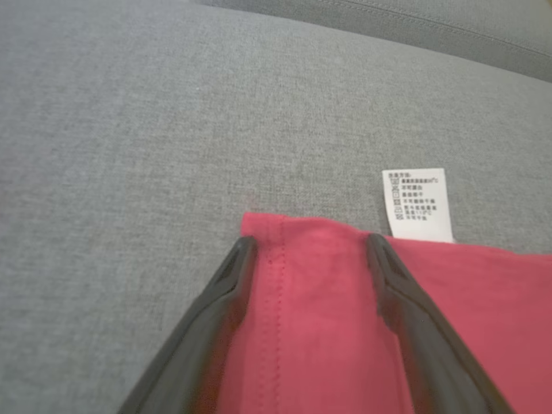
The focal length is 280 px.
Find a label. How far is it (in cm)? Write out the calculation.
Location: (415, 187)
Endpoints: (415, 169), (421, 240)
Apparent size = √((421 - 415)² + (240 - 169)²) = 71 px
Actual size ≈ 2.9 cm
Distance = focal length · actual size / apparent size = 280 · 2.9 / 71 = 11.4 cm
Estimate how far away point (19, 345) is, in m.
0.075
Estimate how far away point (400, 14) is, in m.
0.319
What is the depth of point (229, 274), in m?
0.084
